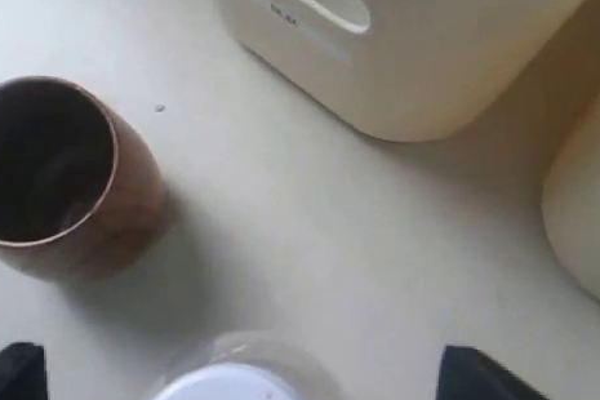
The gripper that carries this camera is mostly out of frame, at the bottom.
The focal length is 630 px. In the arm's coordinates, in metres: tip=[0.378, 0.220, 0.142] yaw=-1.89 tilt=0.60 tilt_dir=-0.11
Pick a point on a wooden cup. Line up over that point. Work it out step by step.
Wooden cup: at (48, 178)
Where the gripper would land: (245, 387)
Gap right in the image: about -0.106 m
Gap up in the image: about 0.084 m
Image right, in the arm's axes = (cos(yaw), sin(yaw)) = (cos(-1.89), sin(-1.89)) = (-0.314, -0.949)
Image up, in the arm's axes = (-sin(yaw), cos(yaw)) = (0.949, -0.314)
Move = gap right * image right + gap up * image up = -0.106 * (-0.314, -0.949) + 0.084 * (0.949, -0.314) = (0.113, 0.074) m
Goal = tip + move = (0.378, 0.220) + (0.113, 0.074) = (0.491, 0.294) m
Length of the move = sqrt(0.113^2 + 0.074^2) = 0.135 m
Lined up to begin with (within 0.02 m)? 0.135 >= 0.02, so no
